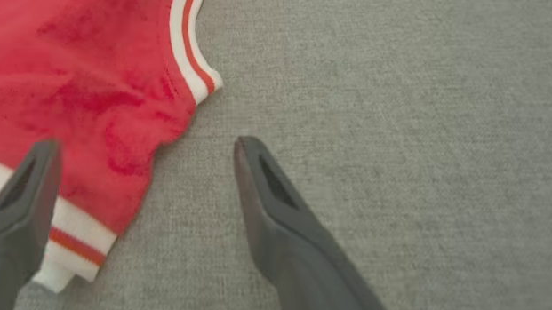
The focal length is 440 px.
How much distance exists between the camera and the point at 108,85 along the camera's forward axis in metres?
0.151

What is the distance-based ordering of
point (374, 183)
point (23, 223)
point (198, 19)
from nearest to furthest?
1. point (23, 223)
2. point (374, 183)
3. point (198, 19)

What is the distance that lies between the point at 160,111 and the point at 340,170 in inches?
2.65

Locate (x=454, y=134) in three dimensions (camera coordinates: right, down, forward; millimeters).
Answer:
(60, -7, 170)

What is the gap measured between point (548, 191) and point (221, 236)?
0.338 feet

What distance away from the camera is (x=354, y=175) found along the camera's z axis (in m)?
0.154

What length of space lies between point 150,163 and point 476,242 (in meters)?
0.102

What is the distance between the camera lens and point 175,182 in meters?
0.148

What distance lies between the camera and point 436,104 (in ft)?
0.592

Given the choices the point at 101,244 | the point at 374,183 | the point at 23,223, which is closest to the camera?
the point at 23,223

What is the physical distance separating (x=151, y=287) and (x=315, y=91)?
100 millimetres

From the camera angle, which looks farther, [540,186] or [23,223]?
[540,186]

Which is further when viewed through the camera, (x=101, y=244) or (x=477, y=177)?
(x=477, y=177)

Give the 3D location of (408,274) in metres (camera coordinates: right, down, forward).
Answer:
(0.036, 0.033, 0.134)

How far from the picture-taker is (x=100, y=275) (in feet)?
0.405

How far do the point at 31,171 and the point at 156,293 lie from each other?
2.14 inches

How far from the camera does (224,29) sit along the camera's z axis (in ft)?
0.680

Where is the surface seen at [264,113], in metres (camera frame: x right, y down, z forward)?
(-0.005, -0.016, 0.170)

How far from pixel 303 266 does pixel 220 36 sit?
0.481 ft

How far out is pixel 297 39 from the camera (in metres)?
0.204

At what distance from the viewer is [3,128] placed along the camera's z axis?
0.122 metres

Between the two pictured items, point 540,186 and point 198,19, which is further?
point 198,19

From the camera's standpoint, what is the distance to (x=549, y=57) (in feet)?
0.673
